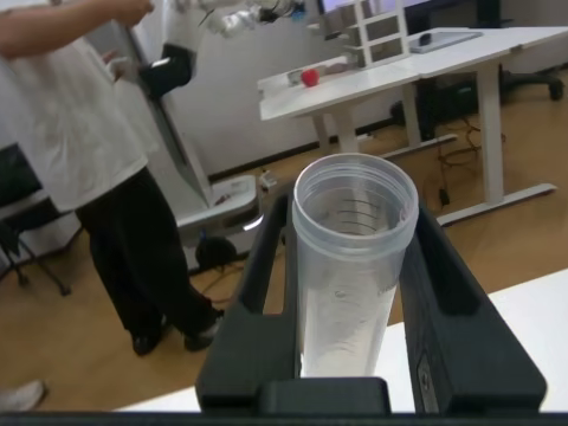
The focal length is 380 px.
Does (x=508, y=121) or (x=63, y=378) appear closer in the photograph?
(x=63, y=378)

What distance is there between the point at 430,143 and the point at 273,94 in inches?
51.38

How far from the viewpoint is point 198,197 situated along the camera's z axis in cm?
191.7

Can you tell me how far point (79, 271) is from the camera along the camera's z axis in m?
2.467

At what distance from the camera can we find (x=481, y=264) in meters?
1.409

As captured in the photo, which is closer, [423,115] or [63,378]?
[63,378]

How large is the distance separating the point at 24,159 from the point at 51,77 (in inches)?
72.00

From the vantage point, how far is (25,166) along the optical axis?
247.7cm

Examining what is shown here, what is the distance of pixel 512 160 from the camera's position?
2.032 m

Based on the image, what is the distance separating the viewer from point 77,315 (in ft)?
6.591

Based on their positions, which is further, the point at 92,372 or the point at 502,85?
the point at 502,85

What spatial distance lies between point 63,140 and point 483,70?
1445mm

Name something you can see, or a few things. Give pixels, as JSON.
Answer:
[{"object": "clear tube", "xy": [348, 256]}]

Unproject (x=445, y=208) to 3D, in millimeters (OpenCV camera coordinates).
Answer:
(800, -21, 1832)

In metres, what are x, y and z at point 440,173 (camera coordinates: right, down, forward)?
(0.913, -0.230, 2.155)

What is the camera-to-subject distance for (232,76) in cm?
298.2

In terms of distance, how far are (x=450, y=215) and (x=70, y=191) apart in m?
1.487

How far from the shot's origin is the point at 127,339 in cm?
170.2
